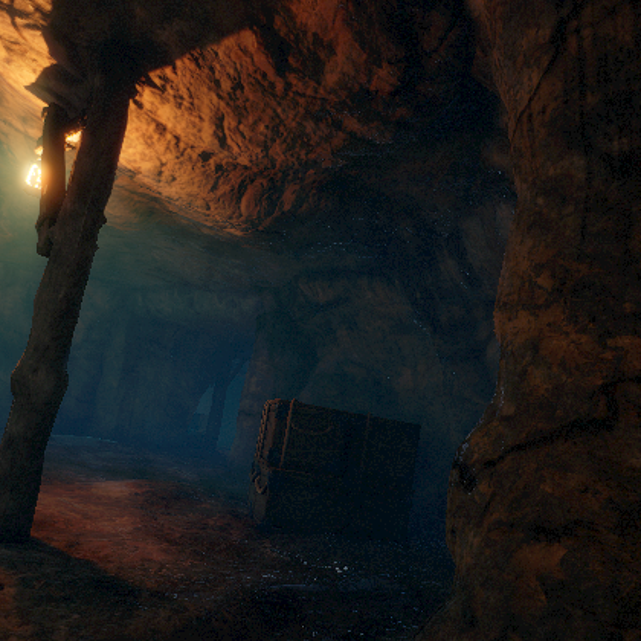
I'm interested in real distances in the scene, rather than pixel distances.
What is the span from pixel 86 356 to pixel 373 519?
1372 cm

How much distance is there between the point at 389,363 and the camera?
11.9 m

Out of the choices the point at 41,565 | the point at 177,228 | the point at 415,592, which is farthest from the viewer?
the point at 177,228

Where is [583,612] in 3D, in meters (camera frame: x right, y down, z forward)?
(1.05, 1.17, 1.87)

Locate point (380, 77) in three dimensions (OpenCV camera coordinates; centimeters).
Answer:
(57, -231, 500)

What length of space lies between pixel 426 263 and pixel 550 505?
7.77 m

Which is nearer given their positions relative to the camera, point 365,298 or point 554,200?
point 554,200

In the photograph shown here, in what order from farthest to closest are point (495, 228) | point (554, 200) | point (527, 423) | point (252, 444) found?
point (252, 444)
point (495, 228)
point (554, 200)
point (527, 423)

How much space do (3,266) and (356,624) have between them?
579 inches

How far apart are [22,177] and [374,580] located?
29.3 ft

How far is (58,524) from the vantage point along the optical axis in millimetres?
4710

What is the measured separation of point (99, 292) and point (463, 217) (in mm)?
12158

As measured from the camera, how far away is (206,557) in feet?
14.2

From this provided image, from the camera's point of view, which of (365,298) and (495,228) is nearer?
(495,228)

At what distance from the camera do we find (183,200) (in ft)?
25.2

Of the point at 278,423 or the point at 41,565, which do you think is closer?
the point at 41,565

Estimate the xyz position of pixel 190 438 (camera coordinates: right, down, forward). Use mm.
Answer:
(-5492, 5007, 19937)

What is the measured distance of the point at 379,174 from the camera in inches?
289

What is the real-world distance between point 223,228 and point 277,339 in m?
5.55

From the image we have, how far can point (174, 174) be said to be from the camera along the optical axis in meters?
7.07

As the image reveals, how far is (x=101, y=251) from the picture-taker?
12.7m

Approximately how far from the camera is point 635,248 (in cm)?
263

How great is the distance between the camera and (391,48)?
4661 millimetres
